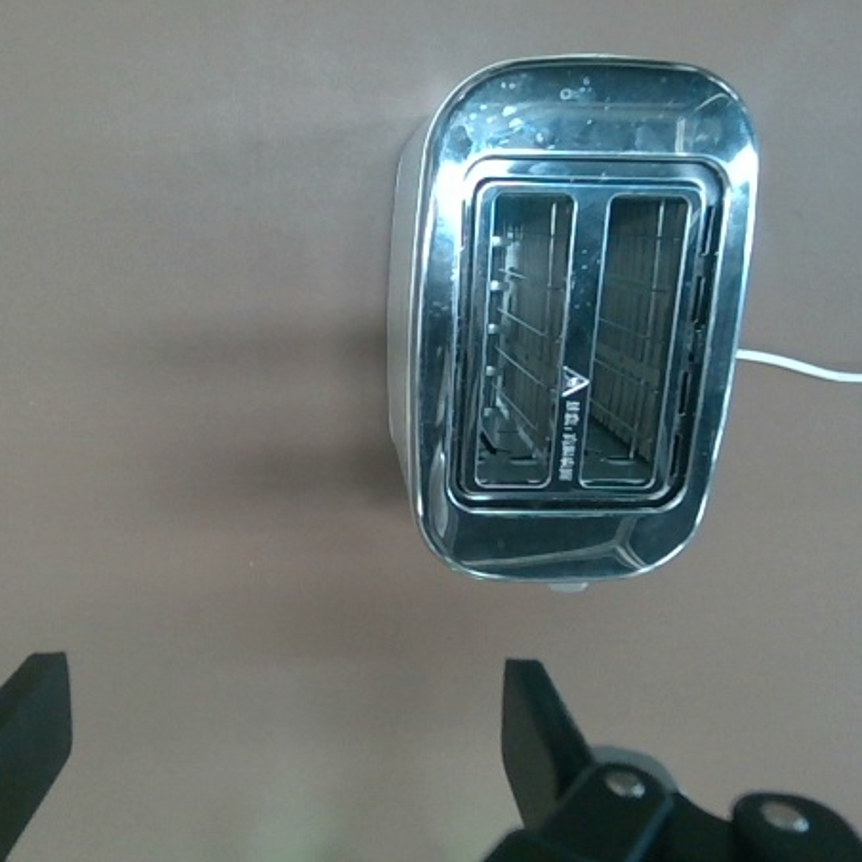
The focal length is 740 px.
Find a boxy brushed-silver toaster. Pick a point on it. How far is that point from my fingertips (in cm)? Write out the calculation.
Where the fingertips would meet: pixel (293, 675), depth ≈ 16.4 cm
Boxy brushed-silver toaster: pixel (573, 222), depth ≈ 33.4 cm
Forward = object depth - fingertip depth = 33.4 - 16.4 = 17.0 cm
Right of the fingertips ≈ 11.5 cm
Down from the fingertips ≈ -14.4 cm
Straight-line distance = √(forward² + right² + down²) = √(17.0² + 11.5² + (-14.4)²) = 25.1 cm
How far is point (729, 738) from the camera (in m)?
0.62
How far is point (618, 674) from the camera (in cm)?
60.0
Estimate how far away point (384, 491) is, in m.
0.56
